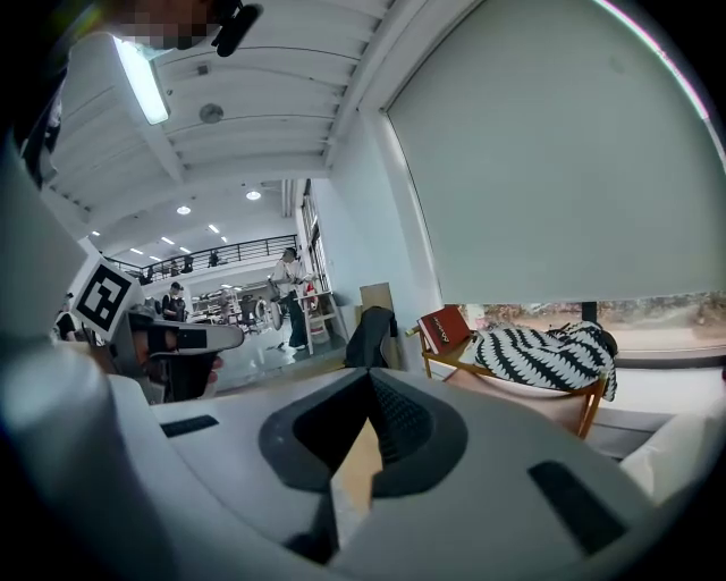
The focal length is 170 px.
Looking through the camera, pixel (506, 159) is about 0.59 m away.
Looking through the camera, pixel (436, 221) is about 1.12 m away.
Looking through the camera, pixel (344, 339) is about 2.42 m away.
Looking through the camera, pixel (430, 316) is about 0.75 m away.
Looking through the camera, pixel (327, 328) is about 2.77 m away.
